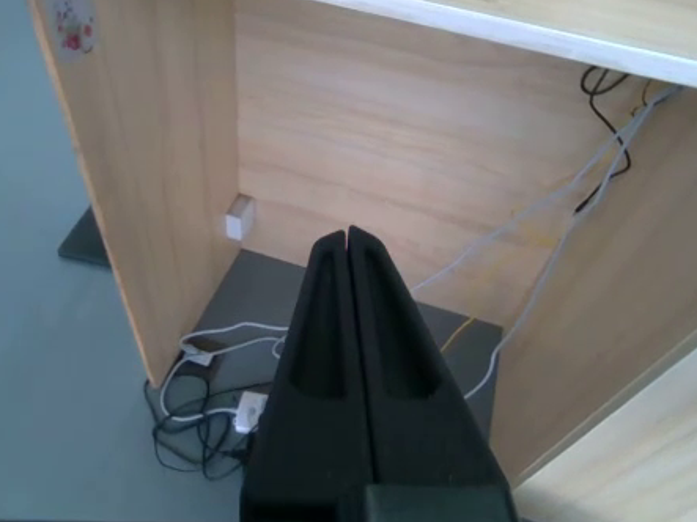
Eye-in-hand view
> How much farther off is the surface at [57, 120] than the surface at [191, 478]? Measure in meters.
0.592 meters.
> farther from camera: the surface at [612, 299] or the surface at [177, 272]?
The surface at [177, 272].
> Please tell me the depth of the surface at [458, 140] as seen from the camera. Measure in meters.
1.033 meters.
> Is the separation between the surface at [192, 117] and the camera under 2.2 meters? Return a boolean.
True
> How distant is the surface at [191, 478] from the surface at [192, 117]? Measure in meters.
0.717 meters.
